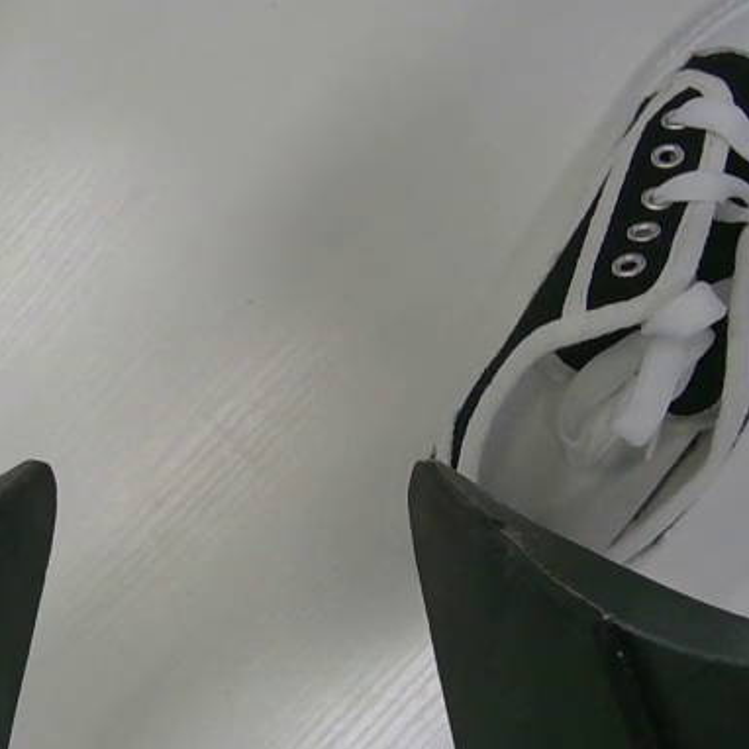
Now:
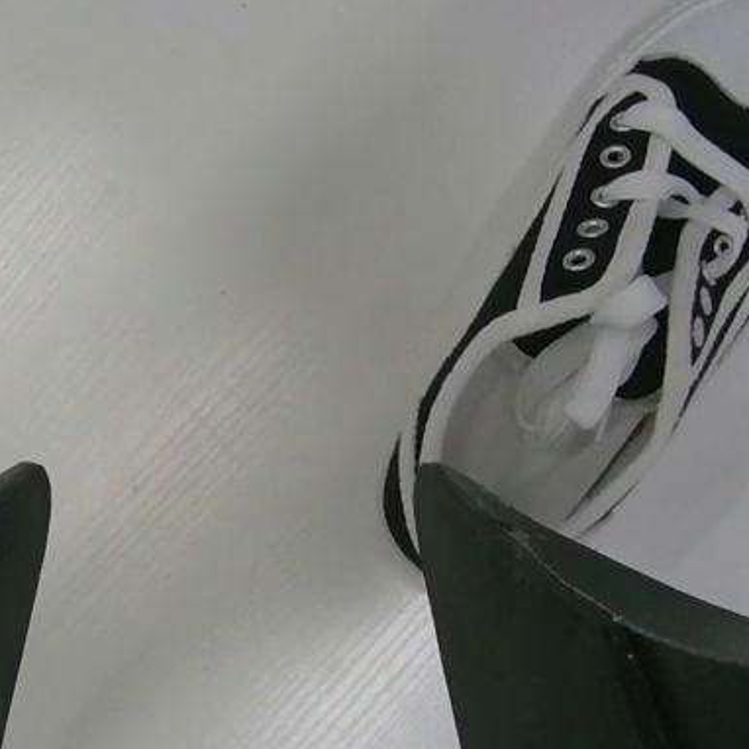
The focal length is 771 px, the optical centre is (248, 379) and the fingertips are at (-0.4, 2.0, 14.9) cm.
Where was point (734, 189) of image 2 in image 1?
out of view
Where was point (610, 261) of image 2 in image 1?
[663, 267]
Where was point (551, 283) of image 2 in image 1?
[599, 290]
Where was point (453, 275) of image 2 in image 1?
[490, 283]
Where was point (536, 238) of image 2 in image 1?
[582, 242]
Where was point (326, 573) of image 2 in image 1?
[354, 595]
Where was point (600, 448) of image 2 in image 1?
[650, 467]
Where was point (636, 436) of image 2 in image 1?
[688, 454]
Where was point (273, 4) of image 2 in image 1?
[303, 6]
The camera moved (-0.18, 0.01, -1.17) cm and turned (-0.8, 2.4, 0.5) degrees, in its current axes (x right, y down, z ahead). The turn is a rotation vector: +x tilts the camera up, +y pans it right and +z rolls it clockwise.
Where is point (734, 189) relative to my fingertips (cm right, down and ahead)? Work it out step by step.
In image 1: out of view, so can't triangulate
Estimated depth ≈ 24.3 cm
Right of the camera ≈ 15.5 cm
Down from the camera ≈ -6.1 cm
Offset = (right, down, depth) − fingertips = (15.5, -6.1, 24.3) − (-0.4, 2.0, 14.9) = (15.9, -8.1, 9.4) cm
Would closing now pinch that exact spot? no
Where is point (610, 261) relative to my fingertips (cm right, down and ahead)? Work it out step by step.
In image 1: (663, 267)
Lens distortion: small, but the parallax is too slight for a reliable depth
Estimated depth ≈ 21.9 cm
Right of the camera = (x − centre x) × depth ÷ focal length = (610 − 248) × 21.9 ÷ 771 = 10.3 cm
Down from the camera = (y − centre y) × depth ÷ focal length = (261 − 379) × 21.9 ÷ 771 = -3.4 cm
Offset = (right, down, depth) − fingertips = (10.3, -3.4, 21.9) − (-0.4, 2.0, 14.9) = (10.7, -5.4, 7.0) cm
Would closing now pinch that exact spot? no
